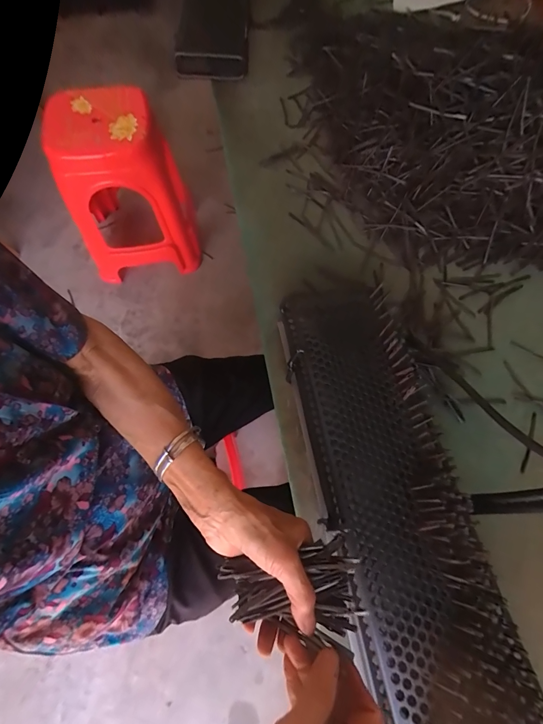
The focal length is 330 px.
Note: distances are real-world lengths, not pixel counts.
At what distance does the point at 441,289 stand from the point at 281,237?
12.20 inches

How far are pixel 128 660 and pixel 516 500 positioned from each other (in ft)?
3.531

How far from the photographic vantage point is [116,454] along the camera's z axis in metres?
0.377

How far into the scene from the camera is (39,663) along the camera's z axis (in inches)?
34.03

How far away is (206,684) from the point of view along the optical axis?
2.805ft

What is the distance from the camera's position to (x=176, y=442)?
1.054ft

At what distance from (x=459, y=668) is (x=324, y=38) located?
1.254m

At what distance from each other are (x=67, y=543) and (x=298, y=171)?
0.742m

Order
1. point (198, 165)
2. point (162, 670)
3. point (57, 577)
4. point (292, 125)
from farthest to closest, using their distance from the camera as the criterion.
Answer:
1. point (198, 165)
2. point (162, 670)
3. point (292, 125)
4. point (57, 577)

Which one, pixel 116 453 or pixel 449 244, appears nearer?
pixel 116 453

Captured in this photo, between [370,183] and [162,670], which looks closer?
[370,183]

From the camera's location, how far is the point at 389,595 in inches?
12.63

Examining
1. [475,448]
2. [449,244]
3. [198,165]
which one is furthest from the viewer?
[198,165]

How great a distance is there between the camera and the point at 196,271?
1.344 meters

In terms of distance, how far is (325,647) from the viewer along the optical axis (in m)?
0.270

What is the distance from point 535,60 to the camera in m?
0.544

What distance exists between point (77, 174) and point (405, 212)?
88.2 centimetres

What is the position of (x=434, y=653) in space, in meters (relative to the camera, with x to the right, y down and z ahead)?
(0.151, 0.268, 0.303)

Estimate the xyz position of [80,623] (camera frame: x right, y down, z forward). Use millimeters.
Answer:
(-202, 277, 347)

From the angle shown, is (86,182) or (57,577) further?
(86,182)

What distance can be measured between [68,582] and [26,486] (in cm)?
15.4

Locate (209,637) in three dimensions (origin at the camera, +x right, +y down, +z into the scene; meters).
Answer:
(-0.172, 0.769, 0.916)

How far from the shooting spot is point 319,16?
0.850 meters
